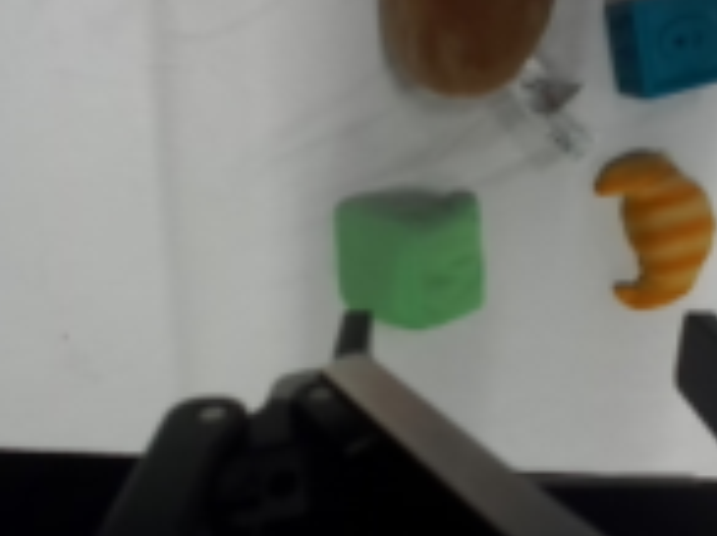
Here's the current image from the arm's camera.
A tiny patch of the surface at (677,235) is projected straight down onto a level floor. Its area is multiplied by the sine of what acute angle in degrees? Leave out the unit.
84
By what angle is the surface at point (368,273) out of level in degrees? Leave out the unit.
36
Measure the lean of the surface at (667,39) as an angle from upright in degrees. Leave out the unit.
87
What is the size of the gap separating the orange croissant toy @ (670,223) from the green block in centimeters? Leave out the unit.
7.7
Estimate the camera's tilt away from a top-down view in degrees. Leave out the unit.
21
